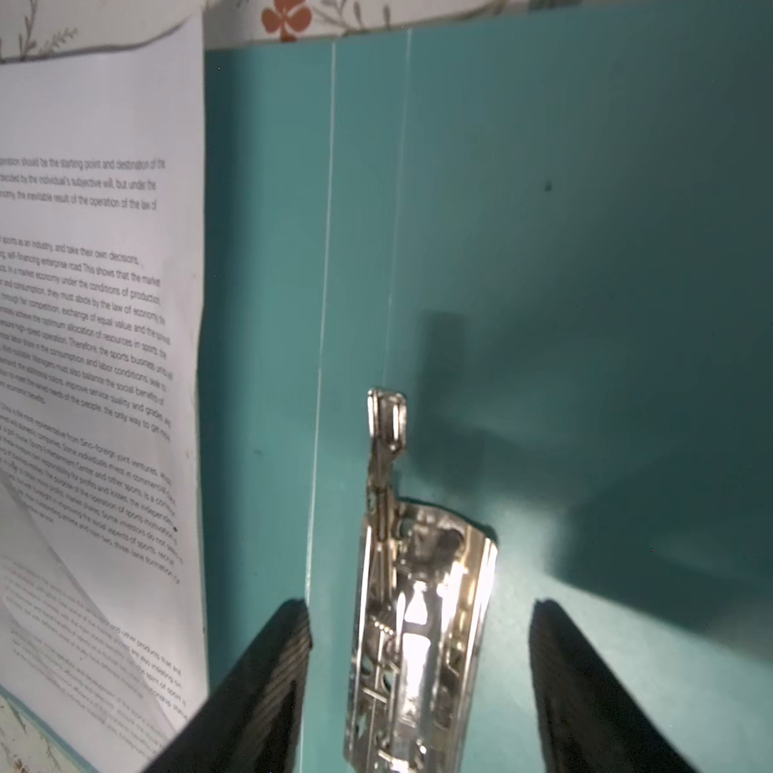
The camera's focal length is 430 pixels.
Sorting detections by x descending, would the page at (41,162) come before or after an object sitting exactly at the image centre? after
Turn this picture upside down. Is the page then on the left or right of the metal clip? right
